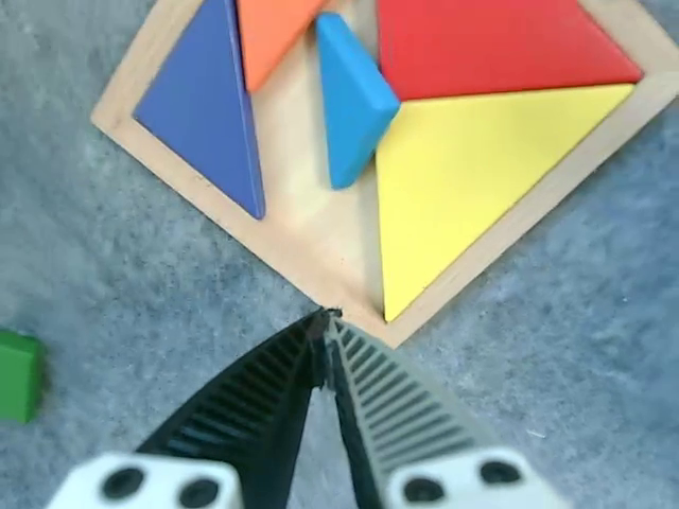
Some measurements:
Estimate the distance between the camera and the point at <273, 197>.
6.1 inches

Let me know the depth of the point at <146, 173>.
6.2 inches

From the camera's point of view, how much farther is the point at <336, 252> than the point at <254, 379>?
2.3 inches

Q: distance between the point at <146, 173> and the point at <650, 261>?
6.5 inches

